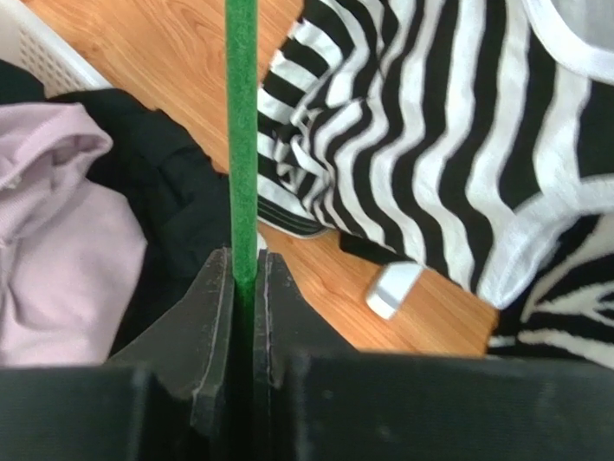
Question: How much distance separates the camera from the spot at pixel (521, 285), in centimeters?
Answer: 30.5 cm or so.

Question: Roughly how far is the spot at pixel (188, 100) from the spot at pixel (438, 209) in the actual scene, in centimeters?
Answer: Just about 33.2 cm.

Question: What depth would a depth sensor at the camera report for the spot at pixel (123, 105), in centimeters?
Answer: It's about 42.8 cm away.

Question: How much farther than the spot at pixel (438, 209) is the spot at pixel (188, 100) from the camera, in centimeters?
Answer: I'd say 24.3 cm.

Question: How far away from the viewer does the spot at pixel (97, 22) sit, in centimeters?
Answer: 54.1 cm, roughly.

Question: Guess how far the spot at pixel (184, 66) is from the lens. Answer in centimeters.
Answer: 55.9 cm.

